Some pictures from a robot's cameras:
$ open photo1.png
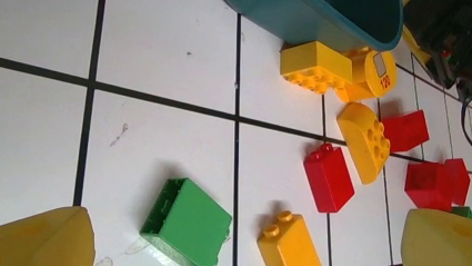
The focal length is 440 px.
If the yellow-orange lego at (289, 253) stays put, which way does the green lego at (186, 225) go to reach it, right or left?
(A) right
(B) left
A
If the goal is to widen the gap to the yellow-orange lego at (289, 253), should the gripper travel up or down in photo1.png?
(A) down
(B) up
B
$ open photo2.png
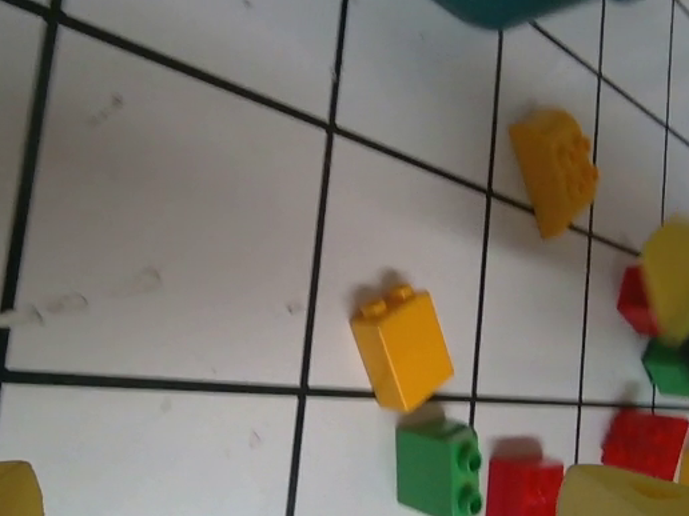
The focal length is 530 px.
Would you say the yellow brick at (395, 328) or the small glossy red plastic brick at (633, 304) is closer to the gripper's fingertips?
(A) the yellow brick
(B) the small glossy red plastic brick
A
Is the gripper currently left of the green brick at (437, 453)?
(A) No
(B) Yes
B
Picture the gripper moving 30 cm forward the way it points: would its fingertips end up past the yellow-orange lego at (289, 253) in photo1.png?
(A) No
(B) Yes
B
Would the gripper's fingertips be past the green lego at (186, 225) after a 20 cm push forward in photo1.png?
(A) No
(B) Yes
B
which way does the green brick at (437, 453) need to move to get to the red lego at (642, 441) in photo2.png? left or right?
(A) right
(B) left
A
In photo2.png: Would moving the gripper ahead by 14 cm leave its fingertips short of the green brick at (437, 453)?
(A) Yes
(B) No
B
